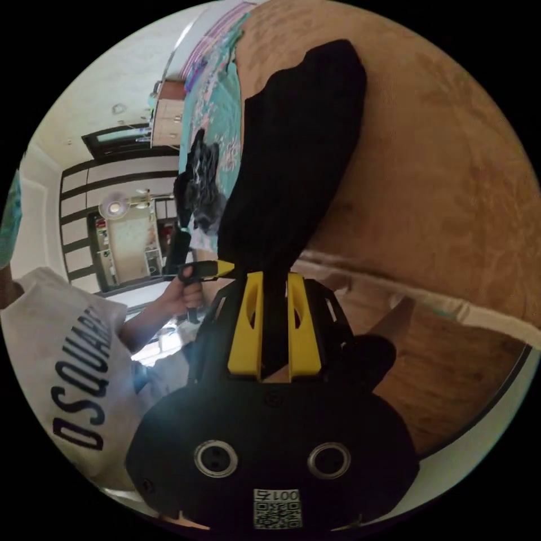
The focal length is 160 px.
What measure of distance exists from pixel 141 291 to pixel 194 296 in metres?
3.387

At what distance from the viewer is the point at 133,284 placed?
248.5cm

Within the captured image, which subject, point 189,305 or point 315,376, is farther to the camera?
point 189,305

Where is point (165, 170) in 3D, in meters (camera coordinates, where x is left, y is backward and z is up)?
(2.055, -2.244, 2.011)

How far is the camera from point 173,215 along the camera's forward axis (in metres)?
2.655

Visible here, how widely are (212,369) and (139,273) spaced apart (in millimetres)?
3844

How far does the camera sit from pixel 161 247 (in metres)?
2.740

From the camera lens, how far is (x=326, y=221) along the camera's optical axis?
0.201 meters

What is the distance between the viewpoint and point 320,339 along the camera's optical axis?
69mm

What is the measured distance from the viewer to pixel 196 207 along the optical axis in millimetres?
585

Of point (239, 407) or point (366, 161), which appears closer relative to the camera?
point (239, 407)

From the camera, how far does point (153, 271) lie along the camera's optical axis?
2.718 meters

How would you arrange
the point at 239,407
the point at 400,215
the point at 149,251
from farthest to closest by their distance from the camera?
the point at 149,251
the point at 400,215
the point at 239,407

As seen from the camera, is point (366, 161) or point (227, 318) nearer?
point (227, 318)

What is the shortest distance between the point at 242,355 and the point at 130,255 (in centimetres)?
385.2

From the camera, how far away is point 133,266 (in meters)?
2.581

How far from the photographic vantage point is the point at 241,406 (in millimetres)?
41

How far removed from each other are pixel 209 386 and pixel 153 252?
3546mm

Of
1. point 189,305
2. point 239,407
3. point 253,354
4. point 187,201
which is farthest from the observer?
point 187,201

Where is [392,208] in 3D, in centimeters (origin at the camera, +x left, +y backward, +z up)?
(-13.2, -13.5, 7.2)

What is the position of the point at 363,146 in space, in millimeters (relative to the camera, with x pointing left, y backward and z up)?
(-112, -135, 156)

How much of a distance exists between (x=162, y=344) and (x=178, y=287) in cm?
357.2

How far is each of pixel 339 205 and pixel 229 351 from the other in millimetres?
200
